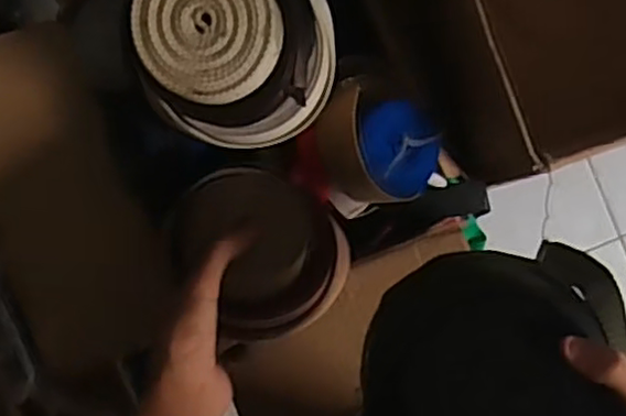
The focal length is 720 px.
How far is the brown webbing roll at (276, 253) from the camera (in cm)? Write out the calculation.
Edge pixels: (172, 254), (350, 254)
Actual size ≈ 13.0 cm
Apparent size = 350 - 172 = 178 px
Distance from the camera = focal length × actual size / apparent size = 720 × 13.0 / 178 = 52.6 cm
